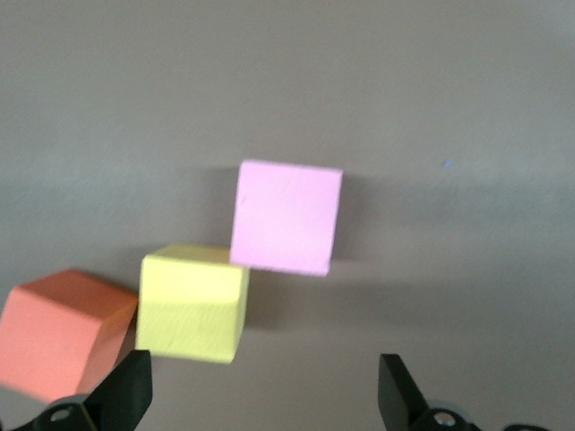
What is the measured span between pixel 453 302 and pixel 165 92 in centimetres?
26.7

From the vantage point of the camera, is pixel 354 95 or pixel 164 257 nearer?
pixel 164 257

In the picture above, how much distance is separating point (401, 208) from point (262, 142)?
11.5cm

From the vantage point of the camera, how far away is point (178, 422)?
301 millimetres

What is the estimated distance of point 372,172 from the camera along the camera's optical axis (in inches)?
11.36

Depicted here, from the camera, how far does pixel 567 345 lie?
0.967 feet

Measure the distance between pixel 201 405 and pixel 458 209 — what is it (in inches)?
9.83

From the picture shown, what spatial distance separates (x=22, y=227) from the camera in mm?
292

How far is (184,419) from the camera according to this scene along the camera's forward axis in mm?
300

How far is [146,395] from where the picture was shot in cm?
14.5

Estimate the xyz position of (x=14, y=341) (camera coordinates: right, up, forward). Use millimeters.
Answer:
(-170, -78, 238)

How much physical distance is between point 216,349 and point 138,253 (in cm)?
10.6

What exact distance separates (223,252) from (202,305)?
0.053 meters

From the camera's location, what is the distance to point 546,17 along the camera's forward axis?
28.1 centimetres

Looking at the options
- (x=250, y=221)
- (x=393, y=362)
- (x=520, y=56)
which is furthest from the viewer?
(x=520, y=56)

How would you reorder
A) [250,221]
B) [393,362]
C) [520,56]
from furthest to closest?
[520,56] > [250,221] > [393,362]

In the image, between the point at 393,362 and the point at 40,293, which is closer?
the point at 393,362

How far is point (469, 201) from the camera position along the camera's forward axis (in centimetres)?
28.9

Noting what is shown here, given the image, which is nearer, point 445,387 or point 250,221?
point 250,221

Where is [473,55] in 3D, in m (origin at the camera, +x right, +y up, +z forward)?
(0.136, 0.117, 0.283)

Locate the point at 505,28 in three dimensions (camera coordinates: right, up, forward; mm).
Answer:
(158, 136, 282)

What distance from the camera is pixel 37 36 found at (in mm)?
284

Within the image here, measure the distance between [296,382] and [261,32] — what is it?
10.41 inches
